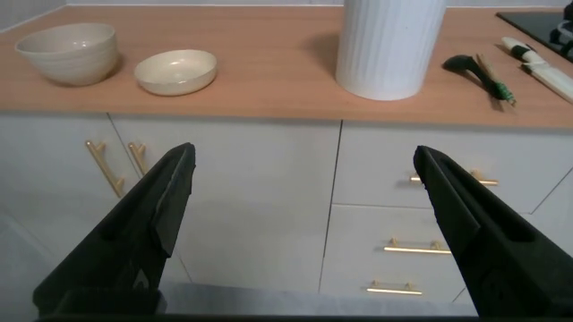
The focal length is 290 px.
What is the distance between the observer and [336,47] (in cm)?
59.9

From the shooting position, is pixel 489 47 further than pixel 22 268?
No

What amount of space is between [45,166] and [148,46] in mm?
322

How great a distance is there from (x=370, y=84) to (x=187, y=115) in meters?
0.285

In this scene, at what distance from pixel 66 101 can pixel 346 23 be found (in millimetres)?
444

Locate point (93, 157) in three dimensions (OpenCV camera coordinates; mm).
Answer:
(-347, -4, 526)

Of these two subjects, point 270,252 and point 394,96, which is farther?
point 270,252

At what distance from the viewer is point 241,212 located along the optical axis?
648 mm

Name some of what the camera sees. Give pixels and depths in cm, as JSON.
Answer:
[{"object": "black spoon", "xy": [460, 63], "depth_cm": 51.0}, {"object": "white knife", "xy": [537, 66], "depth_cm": 51.7}, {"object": "pale bowl", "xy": [68, 52], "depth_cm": 42.3}, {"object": "ribbed white utensil holder", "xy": [389, 45], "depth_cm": 39.0}, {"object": "shallow cream dish", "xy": [175, 72], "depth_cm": 51.7}]

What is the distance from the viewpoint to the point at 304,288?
3.013 feet

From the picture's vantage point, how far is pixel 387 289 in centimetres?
85.8

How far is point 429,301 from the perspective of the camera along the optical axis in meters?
0.934

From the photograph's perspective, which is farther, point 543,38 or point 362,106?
point 543,38

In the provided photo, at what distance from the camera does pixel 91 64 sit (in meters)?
0.460

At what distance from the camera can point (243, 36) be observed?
656mm

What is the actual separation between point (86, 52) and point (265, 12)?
486mm

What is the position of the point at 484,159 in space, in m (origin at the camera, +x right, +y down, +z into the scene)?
(0.336, -0.001, 0.495)

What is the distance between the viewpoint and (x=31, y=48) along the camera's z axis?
0.476 m
